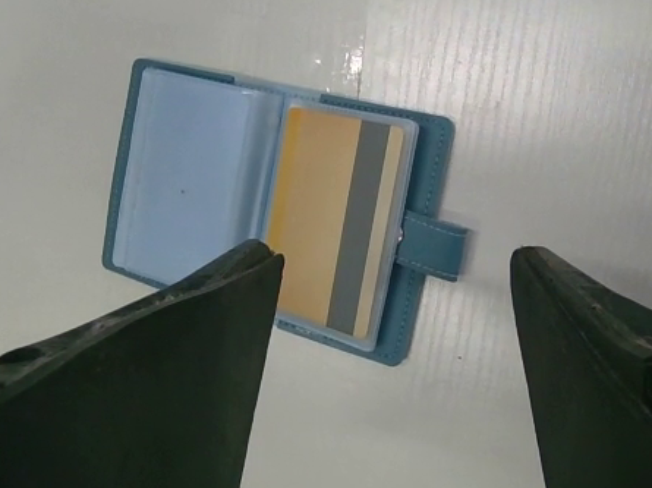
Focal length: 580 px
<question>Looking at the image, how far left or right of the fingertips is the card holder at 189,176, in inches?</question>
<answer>left 3.7</answer>
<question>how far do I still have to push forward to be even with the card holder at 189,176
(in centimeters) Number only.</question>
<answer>8.6</answer>
